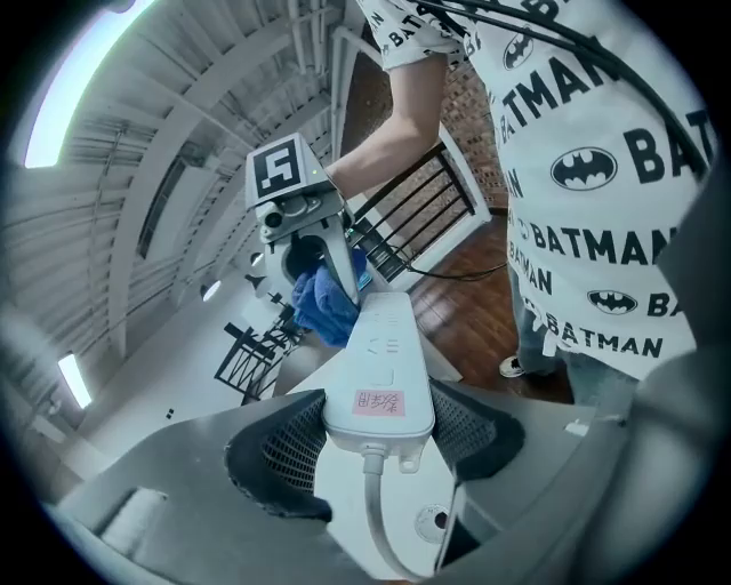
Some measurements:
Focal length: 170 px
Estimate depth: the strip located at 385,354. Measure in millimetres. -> about 122 millimetres
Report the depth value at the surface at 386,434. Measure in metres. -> about 0.073 metres
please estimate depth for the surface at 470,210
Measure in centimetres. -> about 167.3 centimetres
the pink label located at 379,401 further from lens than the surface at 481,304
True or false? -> false
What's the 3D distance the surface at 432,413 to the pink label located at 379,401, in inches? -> about 1.2 inches
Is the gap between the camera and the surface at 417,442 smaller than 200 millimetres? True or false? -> true
